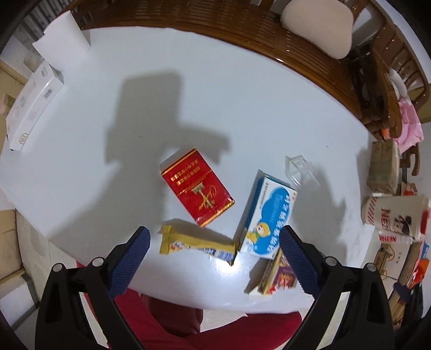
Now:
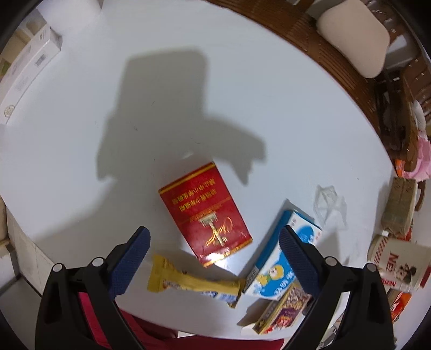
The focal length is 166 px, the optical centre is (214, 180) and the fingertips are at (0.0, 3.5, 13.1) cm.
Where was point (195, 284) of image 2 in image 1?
[196, 242]
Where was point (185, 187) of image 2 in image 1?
[179, 168]
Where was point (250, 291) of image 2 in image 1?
[244, 249]
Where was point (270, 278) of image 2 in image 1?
[259, 235]
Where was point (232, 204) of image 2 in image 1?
[213, 176]
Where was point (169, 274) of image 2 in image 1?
[176, 238]
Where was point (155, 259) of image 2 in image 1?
[163, 229]
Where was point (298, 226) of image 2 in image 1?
[272, 188]
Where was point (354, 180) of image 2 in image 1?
[323, 148]
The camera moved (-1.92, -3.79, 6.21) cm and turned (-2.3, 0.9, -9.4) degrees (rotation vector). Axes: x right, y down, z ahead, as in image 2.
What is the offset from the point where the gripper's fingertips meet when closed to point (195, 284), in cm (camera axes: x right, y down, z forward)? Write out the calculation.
Same point in image 1: (196, 242)
Lens distortion: too large to triangulate
Estimated depth: about 14.1 cm
Right of the camera: about -1.9 cm
Down from the camera: about 10.3 cm
From the fingertips = (right, down, depth) - fingertips = (-1.9, 10.3, 14.1) - (0.0, 3.5, 13.1) = (-1.9, 6.8, 1.0) cm
If I closed now, would that point be between the fingertips? no
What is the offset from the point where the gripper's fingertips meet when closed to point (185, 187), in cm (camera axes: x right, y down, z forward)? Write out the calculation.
Same point in image 1: (179, 168)
Lens distortion: small
Without the rotation = (179, 168) rotated by (2.3, -0.9, 9.4) degrees = (179, 155)
Shift in y = 155 - 187 = -32 px
Pixels from centre = 155 - 180 = -25 px
Depth = (focal length * move down - pixels from centre * move ahead) / shift = (166 * (-3.79) - (-25) * 6.21) / (-32) = (-629.14 - (-155.25)) / (-32) = -473.89 / (-32) = 14.8 cm
Right of the camera = (x - centre x) * depth / focal length = (185 - 214) * 14.8 / 166 = -2.6 cm
Down from the camera = (y - centre y) * depth / focal length = (187 - 180) * 14.8 / 166 = 0.6 cm
From the fingertips = (right, down, depth) - fingertips = (-2.6, 0.6, 14.8) - (0.0, 3.5, 13.1) = (-2.6, -2.9, 1.7) cm
If I closed now, would that point be between the fingertips? no
